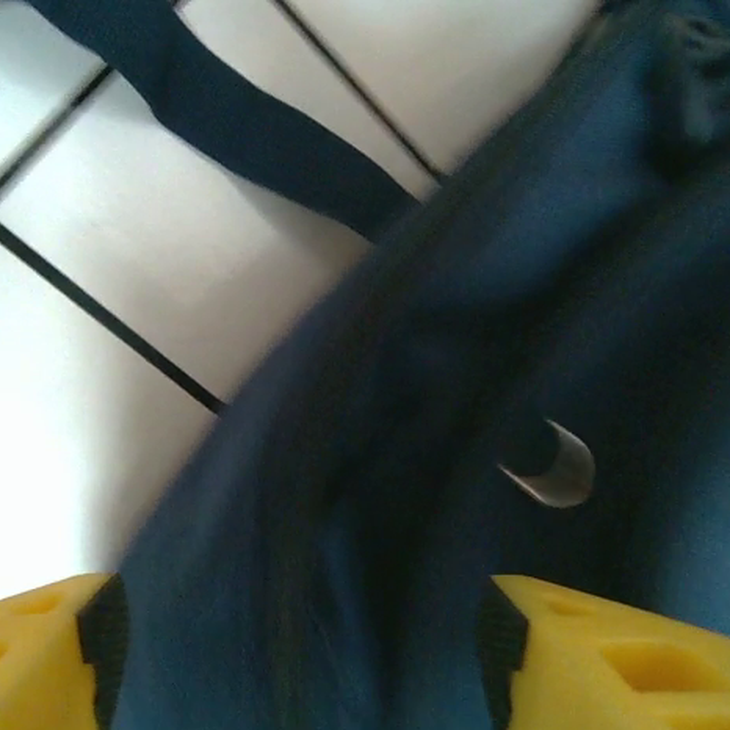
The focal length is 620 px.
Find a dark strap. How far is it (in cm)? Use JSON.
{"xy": [262, 140], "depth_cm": 16.9}
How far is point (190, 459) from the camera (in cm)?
16.8
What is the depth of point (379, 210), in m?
0.178
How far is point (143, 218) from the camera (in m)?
0.162
